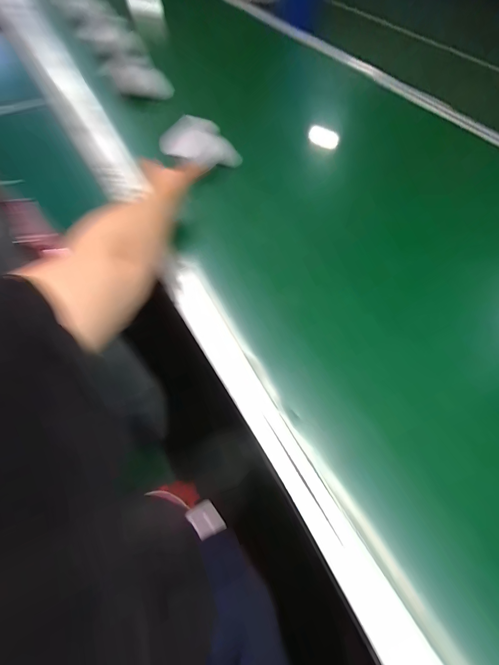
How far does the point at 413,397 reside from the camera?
2.045ft

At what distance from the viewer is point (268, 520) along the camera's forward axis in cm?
60.1

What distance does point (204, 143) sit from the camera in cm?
61.2

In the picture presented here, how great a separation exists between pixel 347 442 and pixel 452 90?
1546mm

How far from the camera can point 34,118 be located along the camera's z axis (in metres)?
0.699

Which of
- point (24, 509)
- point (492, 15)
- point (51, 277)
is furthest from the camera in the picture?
point (492, 15)

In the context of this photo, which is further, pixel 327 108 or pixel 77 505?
pixel 327 108

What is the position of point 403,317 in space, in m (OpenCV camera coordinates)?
(0.331, -0.033, 0.637)

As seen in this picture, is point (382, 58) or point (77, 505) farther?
point (382, 58)

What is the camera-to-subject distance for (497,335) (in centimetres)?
57.3

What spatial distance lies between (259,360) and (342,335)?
7.71 inches

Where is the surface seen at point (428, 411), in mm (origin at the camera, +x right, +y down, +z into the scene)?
(366, 161, 604)

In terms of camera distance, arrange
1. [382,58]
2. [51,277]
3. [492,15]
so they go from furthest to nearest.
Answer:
[382,58] → [492,15] → [51,277]

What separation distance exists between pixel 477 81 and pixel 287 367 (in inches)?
58.09

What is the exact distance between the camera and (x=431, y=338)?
624 mm

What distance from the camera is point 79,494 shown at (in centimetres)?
58.7

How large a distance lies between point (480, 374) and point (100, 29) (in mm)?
1309

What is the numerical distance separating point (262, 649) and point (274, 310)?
566mm

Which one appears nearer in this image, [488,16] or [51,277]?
[51,277]

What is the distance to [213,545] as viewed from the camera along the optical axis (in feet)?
1.902

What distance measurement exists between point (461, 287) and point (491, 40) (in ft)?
4.440

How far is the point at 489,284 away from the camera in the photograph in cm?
57.9

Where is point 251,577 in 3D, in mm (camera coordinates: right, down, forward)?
(3, 443, 535)
